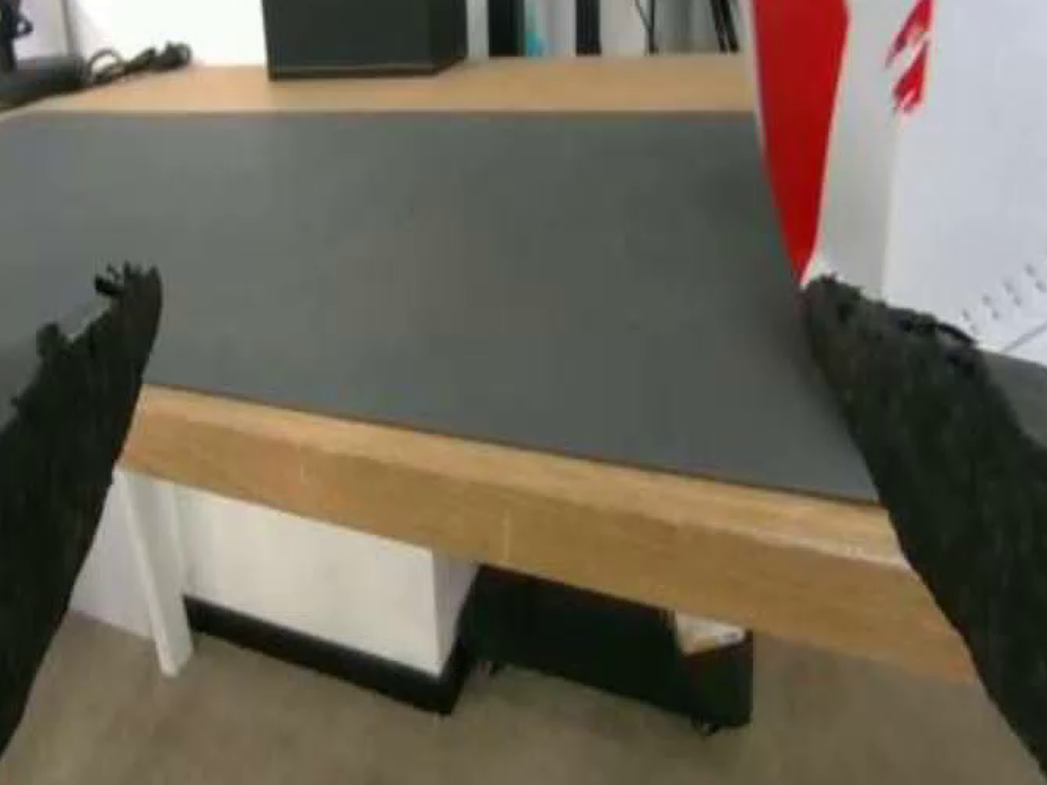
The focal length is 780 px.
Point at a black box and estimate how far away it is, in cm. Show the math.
Position in the image: (363, 14)
Opposite edges: (265, 25), (465, 7)
Size in the image = sqrt((465 - 265)**2 + (25 - 7)**2) = 201 px
Actual size ~ 22.4 cm
Depth = focal length * actual size / size in the image = 780 * 22.4 / 201 = 86.9 cm
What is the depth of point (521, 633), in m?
1.253
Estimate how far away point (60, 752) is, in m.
1.216
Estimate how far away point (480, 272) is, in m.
0.370
